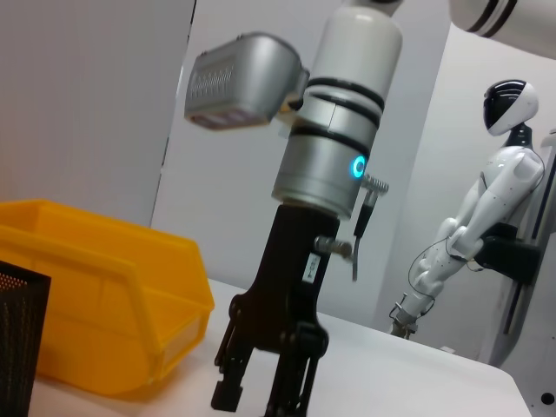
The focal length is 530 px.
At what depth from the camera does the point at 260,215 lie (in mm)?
876

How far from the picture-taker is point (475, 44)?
2388 mm

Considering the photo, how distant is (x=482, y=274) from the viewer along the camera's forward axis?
249.2 centimetres

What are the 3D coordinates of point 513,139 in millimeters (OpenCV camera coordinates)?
(914, -270, 2025)

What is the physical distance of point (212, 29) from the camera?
85.4 cm

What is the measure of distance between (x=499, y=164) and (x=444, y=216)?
595 mm

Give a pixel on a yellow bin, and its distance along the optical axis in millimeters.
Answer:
(103, 296), 426 millimeters

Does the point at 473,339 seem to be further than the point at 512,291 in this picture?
Yes

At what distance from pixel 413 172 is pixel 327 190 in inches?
87.55

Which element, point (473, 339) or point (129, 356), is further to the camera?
point (473, 339)

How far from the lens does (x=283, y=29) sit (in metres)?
0.837

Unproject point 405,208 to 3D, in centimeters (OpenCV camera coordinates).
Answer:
(63.1, -1.2, 251.9)

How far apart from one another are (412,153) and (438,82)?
1.764 m

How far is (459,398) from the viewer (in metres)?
0.623

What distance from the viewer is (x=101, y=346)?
43.5 centimetres

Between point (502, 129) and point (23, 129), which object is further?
point (502, 129)

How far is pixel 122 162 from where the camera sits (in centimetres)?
76.9

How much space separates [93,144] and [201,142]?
0.223 metres
